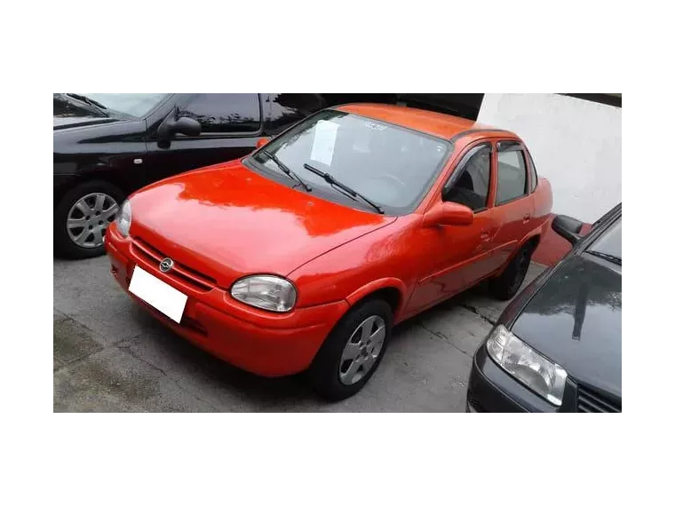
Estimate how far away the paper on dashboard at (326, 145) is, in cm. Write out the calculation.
Endpoints: (329, 120), (321, 163)
Physical size ≈ 30.7 cm
Apparent size = √((329 - 321)² + (163 - 120)²) = 44 px
Focal length ≈ 580 px
Depth = focal length × physical size / apparent size = 580 × 30.7 / 44 = 404.7 cm
